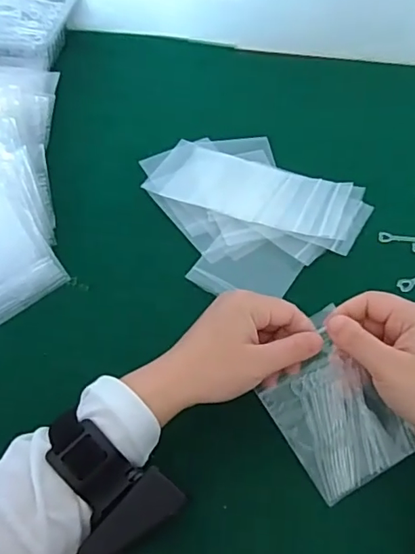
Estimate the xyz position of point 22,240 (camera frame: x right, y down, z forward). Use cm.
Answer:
(-15.6, -3.0, 45.8)

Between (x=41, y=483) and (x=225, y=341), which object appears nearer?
(x=41, y=483)

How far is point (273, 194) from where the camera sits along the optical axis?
519 millimetres

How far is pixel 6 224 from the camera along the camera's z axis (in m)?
0.455

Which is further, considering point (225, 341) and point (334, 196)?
point (334, 196)

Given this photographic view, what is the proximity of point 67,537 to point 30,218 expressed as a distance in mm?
264

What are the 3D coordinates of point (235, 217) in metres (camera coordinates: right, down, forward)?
(0.027, -0.054, 0.501)

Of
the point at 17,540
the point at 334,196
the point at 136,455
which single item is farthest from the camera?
the point at 334,196

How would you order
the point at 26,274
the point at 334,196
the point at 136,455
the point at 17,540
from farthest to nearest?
the point at 334,196, the point at 26,274, the point at 136,455, the point at 17,540

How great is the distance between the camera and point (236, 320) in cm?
36.2

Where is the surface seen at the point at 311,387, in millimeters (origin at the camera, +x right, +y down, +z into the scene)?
(74, 78, 372)

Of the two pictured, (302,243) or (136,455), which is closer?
(136,455)

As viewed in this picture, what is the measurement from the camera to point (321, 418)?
14.53 inches

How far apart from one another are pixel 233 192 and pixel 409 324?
229mm

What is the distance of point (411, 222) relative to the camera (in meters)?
0.510

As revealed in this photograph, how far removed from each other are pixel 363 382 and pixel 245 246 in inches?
6.80

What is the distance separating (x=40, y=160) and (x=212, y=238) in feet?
0.560

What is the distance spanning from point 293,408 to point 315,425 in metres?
0.019

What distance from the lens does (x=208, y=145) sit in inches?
22.33

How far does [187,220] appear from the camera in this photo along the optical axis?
0.510m

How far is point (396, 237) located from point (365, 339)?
17.8 centimetres

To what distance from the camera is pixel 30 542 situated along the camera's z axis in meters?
0.300

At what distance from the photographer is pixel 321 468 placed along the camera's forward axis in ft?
1.186
